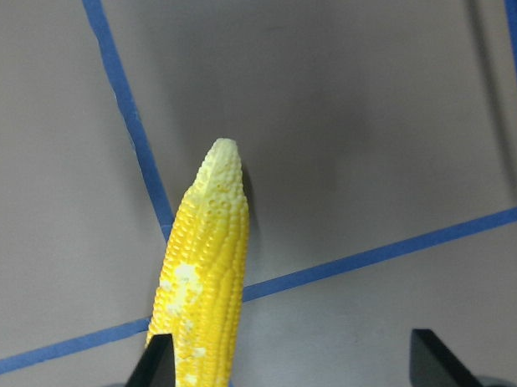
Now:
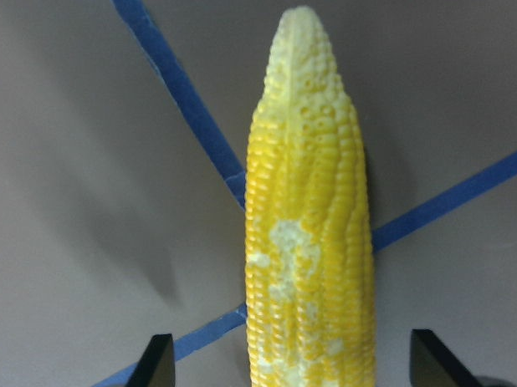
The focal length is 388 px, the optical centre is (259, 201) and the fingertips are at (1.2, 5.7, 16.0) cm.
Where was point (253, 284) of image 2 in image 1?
[158, 301]
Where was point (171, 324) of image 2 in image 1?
[98, 318]
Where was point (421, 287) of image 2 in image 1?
[279, 331]
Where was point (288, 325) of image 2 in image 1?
[172, 332]
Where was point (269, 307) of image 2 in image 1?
[164, 318]
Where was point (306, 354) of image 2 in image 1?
[179, 353]
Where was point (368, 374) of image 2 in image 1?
[219, 377]
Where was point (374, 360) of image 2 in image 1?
[227, 370]
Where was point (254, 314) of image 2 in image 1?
[154, 321]
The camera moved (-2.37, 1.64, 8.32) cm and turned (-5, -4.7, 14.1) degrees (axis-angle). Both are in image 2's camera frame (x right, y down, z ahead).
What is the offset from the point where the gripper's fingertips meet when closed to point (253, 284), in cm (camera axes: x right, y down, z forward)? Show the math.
In image 1: (158, 301)
Lens distortion: small
Corrected for the turn = (158, 301) rotated by (5, 4.7, -14.1) degrees = (215, 282)
Disparity in x = 215 - 253 = -38 px
Pixels from centre = 215 - 259 = -44 px
Depth = (focal length * move right - pixels from centre * move ahead) / disparity = (388 * (-2.37) - (-44) * 8.32) / (-38) = (-919.56 - (-366.08)) / (-38) = -553.48 / (-38) = 14.6 cm
Right of the camera = (x - centre x) * depth / focal length = (253 - 259) * 14.6 / 388 = -0.2 cm
Down from the camera = (y - centre y) * depth / focal length = (284 - 201) * 14.6 / 388 = 3.1 cm
From the fingertips = (right, down, depth) - fingertips = (-0.2, 3.1, 14.6) - (1.2, 5.7, 16.0) = (-1.4, -2.6, -1.4) cm
Is that point where the fingertips would close? no
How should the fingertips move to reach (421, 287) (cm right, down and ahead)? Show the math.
In image 1: (279, 331)
Lens distortion: small
Corrected for the turn = (279, 331) rotated by (5, 4.7, -14.1) degrees = (337, 283)
Disparity in x = 337 - 421 = -84 px
Pixels from centre = 337 - 259 = 78 px
Depth = (focal length * move right - pixels from centre * move ahead) / disparity = (388 * (-2.37) - 78 * 8.32) / (-84) = (-919.56 - 648.96) / (-84) = -1568.52 / (-84) = 18.7 cm
Right of the camera = (x - centre x) * depth / focal length = (421 - 259) * 18.7 / 388 = 7.8 cm
Down from the camera = (y - centre y) * depth / focal length = (287 - 201) * 18.7 / 388 = 4.1 cm
From the fingertips = (right, down, depth) - fingertips = (7.8, 4.1, 18.7) - (1.2, 5.7, 16.0) = (6.6, -1.6, 2.7) cm
Is that point where the fingertips would close? no
